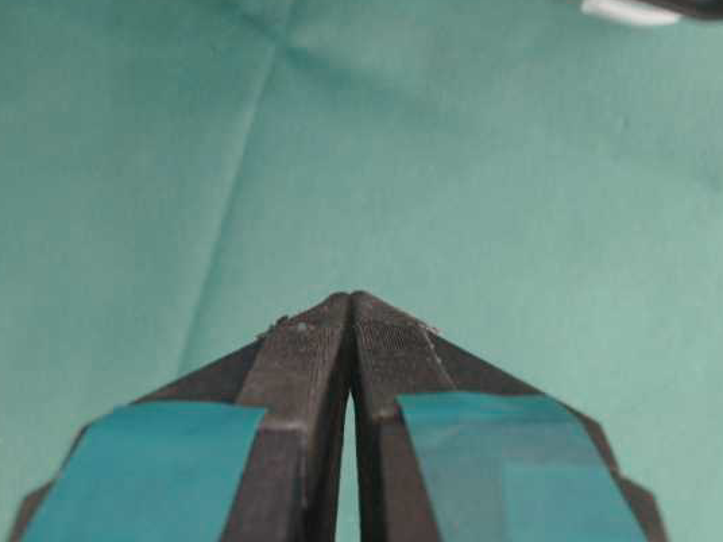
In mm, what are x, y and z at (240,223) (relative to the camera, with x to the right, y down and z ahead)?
(-40, -16, 284)

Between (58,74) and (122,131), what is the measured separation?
0.027m

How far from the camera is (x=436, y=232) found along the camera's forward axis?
11.16 inches

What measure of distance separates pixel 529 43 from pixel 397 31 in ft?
0.137

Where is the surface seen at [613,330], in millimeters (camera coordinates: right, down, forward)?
(84, 20, 288)

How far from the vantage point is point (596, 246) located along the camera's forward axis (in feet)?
0.928

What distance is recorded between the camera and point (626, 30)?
0.890 ft

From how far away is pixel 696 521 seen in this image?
29.8 centimetres

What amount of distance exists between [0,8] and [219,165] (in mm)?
86

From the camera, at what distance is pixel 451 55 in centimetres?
27.4

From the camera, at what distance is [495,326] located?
0.945ft

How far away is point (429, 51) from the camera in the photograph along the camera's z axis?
274mm

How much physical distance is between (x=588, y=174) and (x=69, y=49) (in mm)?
173

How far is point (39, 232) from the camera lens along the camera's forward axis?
287 mm

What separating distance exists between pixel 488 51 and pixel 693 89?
0.066 meters

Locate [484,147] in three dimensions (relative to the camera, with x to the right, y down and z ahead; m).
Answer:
(0.040, -0.040, 0.278)

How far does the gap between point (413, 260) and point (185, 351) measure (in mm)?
84

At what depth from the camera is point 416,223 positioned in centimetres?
28.3
